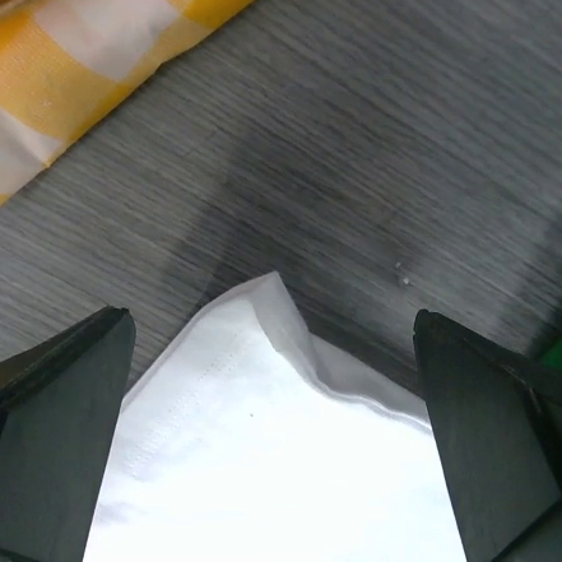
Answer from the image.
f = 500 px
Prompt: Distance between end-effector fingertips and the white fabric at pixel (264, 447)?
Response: The gap between the jaw tips and the white fabric at pixel (264, 447) is about 7 cm.

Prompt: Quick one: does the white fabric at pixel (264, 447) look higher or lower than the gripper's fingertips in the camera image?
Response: The white fabric at pixel (264, 447) is lower in the camera image.

